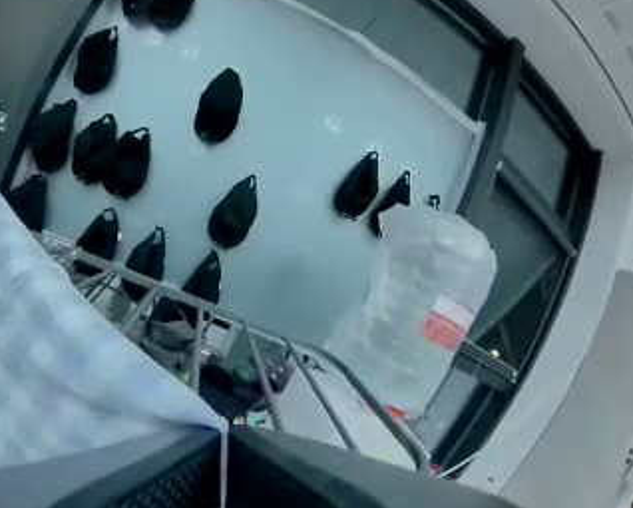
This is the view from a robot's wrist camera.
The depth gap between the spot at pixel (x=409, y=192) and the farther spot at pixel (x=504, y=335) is 1.2 ft.
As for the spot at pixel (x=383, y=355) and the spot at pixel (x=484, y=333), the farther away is the spot at pixel (x=484, y=333).
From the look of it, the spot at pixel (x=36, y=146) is 2.2 ft from the camera.
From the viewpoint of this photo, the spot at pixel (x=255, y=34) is 3.3 ft away.
